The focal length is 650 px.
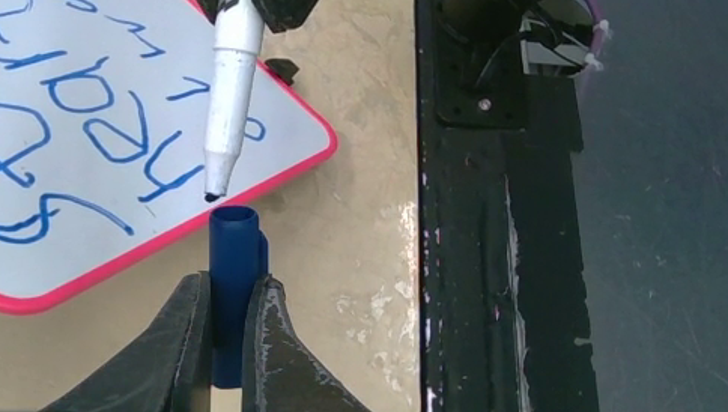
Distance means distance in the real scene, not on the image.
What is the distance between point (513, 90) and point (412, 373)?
233mm

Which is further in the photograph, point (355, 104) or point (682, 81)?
point (682, 81)

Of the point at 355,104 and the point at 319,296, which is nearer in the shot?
the point at 319,296

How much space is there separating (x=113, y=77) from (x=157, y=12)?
0.096 metres

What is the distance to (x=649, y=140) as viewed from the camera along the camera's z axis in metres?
0.531

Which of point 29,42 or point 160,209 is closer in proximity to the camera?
point 160,209

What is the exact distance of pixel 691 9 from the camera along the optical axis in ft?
1.940

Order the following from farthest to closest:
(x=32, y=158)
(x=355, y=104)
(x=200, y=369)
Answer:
(x=355, y=104) → (x=32, y=158) → (x=200, y=369)

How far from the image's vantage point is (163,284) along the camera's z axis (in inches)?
16.82

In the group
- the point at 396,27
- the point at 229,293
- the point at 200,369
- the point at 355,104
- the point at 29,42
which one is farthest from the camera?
the point at 396,27

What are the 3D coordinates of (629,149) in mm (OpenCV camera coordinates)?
(199, -43, 525)

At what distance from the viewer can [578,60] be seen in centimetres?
54.8

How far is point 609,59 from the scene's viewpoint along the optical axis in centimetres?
55.6

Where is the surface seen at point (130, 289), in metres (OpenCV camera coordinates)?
(-0.159, 0.057, 0.422)

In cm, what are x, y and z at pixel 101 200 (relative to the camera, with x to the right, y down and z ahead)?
(-13.1, -0.2, 30.6)

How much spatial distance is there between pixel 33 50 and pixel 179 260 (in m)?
0.167

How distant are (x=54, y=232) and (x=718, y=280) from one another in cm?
44.4

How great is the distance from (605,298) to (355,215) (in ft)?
0.589

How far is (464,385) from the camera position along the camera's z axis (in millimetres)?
436

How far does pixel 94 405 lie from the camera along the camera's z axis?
0.248ft

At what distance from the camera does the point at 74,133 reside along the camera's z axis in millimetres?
326

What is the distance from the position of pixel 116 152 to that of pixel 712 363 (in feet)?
1.343

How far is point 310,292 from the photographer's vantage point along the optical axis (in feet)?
1.460
